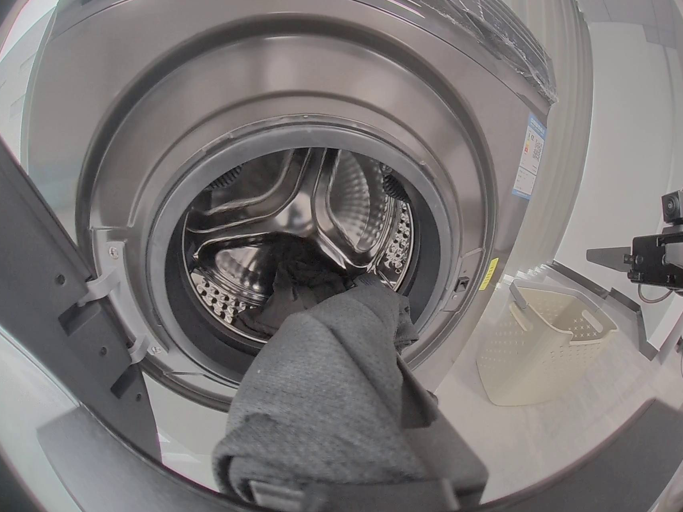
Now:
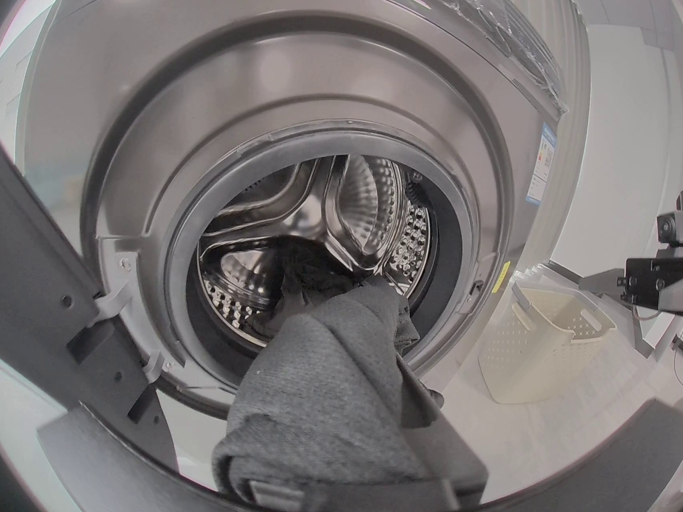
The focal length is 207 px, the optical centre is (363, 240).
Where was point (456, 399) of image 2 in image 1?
[452, 400]
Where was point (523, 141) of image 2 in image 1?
[505, 132]
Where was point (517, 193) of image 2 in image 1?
[501, 186]
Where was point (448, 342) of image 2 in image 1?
[434, 340]
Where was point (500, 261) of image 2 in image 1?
[487, 257]
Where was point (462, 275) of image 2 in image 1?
[442, 270]
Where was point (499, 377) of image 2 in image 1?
[496, 378]
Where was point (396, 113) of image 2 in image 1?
[357, 107]
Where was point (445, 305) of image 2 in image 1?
[428, 301]
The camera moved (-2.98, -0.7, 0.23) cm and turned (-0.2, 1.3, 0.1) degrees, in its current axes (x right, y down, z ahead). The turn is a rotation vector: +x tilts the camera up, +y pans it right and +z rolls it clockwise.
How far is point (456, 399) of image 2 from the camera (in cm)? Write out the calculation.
In image 1: (452, 400)
Lens distortion: too large to triangulate
Estimated depth ≈ 51.3 cm
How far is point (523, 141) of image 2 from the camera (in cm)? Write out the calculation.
In image 1: (505, 132)
Lens distortion: too large to triangulate
Estimated depth ≈ 18.5 cm
